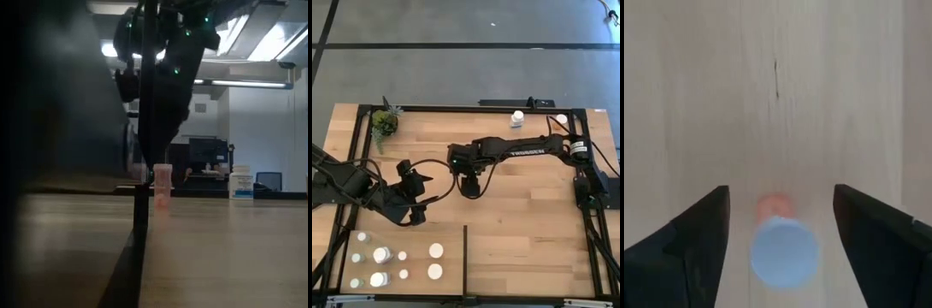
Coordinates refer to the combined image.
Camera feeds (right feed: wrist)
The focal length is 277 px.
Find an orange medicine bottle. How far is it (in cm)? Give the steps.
Location: (781, 249)
Endpoints: (754, 237), (818, 247)
Span in pixels = sqrt((818 - 754)**2 + (247 - 237)**2) = 65 px
True span ~ 2.5 cm
Distance = focal length * true span / span in pixels = 277 * 2.5 / 65 = 10.7 cm
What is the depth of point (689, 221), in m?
0.074
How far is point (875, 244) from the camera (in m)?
0.077
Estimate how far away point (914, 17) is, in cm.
15.9
